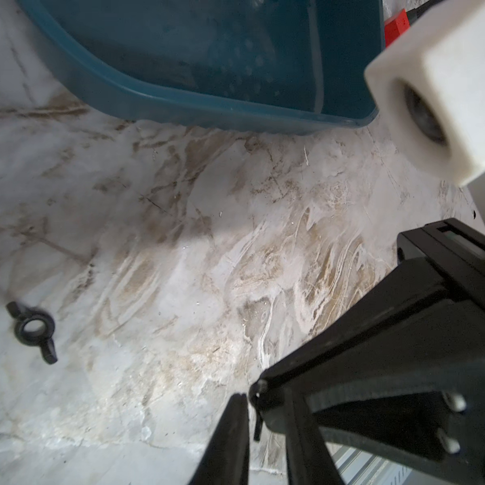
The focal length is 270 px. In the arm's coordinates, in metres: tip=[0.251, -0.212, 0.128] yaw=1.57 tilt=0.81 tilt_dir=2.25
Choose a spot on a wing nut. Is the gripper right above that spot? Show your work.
Wing nut: pixel (32, 332)
Spot straight below the gripper: (262, 402)
Error right in the image ≈ -0.066 m
Error up in the image ≈ 0.012 m
Image right, in the arm's axes = (cos(yaw), sin(yaw)) = (cos(1.57), sin(1.57)) = (0.001, 1.000)
Image up, in the arm's axes = (-sin(yaw), cos(yaw)) = (-1.000, 0.001)
Move = error right * image right + error up * image up = -0.066 * (0.001, 1.000) + 0.012 * (-1.000, 0.001) = (-0.012, -0.066) m
Goal = tip + move = (0.251, -0.212) + (-0.012, -0.066) = (0.239, -0.278) m
Length of the move = sqrt((-0.012)^2 + (-0.066)^2) = 0.067 m
Lined up (within 0.02 m)? 0.067 >= 0.02, so no
